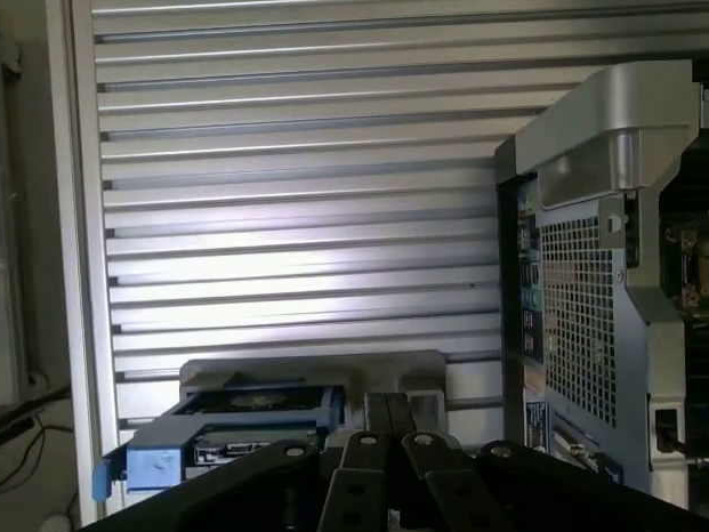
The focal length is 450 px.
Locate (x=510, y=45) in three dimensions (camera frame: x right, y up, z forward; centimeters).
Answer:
(12.7, 18.0, 36.5)

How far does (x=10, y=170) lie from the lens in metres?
1.16

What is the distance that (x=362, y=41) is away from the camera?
1.199 feet

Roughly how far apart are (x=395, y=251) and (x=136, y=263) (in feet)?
0.70

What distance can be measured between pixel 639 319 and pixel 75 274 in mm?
397

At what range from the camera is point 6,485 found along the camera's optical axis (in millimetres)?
1184

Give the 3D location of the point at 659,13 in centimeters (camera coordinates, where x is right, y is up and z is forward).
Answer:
(24.7, 20.5, 36.3)

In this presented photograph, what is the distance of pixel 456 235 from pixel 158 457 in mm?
263

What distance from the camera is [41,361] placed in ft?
3.84

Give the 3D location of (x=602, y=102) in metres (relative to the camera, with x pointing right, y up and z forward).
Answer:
(0.114, 0.076, 0.207)

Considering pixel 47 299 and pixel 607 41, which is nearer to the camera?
pixel 607 41

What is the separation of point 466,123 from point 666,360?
0.768 ft

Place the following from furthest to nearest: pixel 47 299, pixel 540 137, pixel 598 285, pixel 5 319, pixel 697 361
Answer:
pixel 47 299, pixel 5 319, pixel 697 361, pixel 540 137, pixel 598 285

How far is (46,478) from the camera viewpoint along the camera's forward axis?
1.18 meters

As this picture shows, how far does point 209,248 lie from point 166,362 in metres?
0.10

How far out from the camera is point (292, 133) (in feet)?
1.20

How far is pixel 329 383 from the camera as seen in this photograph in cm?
33.5

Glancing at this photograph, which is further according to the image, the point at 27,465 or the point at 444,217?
the point at 27,465

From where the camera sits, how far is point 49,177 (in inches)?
45.87

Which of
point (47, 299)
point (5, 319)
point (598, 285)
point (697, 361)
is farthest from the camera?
point (47, 299)

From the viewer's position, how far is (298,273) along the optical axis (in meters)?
0.37

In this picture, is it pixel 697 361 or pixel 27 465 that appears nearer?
pixel 697 361

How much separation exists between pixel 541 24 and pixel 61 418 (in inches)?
54.39
